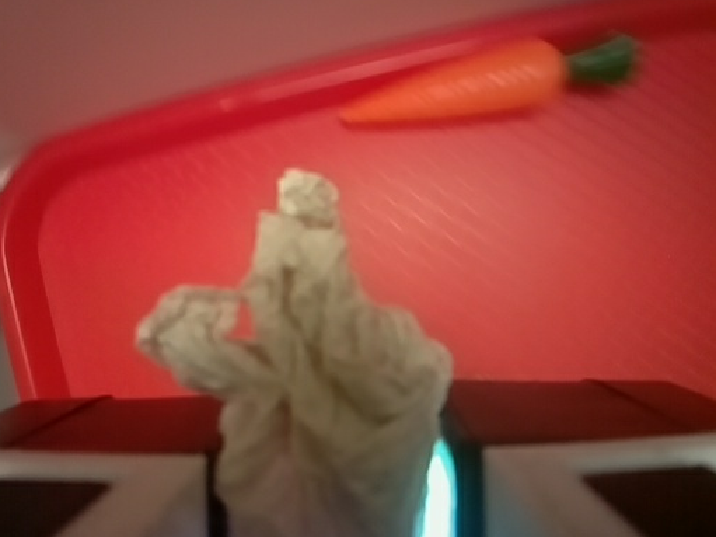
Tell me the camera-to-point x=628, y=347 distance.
0.224 m
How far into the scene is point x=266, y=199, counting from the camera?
0.223 m
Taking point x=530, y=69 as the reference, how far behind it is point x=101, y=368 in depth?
0.034 m
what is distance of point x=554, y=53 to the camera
0.197 m
